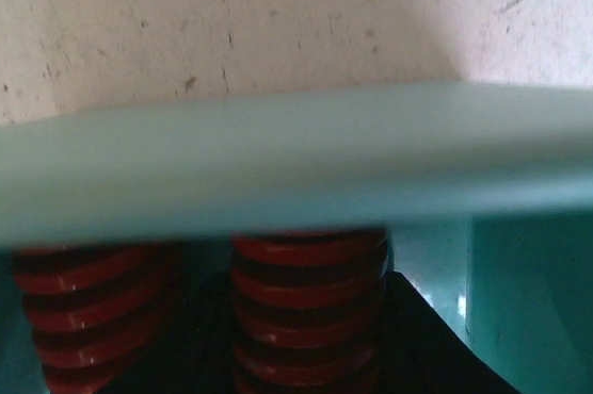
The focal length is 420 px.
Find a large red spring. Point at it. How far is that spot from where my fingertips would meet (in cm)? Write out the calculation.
Where the fingertips would meet: pixel (311, 295), depth ≈ 9.5 cm
Large red spring: pixel (307, 289), depth ≈ 7.0 cm
Ahead = object depth - fingertip depth = 7.0 - 9.5 = -2.5 cm
Right of the fingertips ≈ -0.1 cm
Down from the fingertips ≈ -1.0 cm
Total distance = sqrt(ahead^2 + right^2 + down^2) = sqrt((-2.5)^2 + (-0.1)^2 + (-1.0)^2) = 2.7 cm
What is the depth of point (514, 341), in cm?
8.2
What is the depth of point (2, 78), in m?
0.090
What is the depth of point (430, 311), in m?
0.072
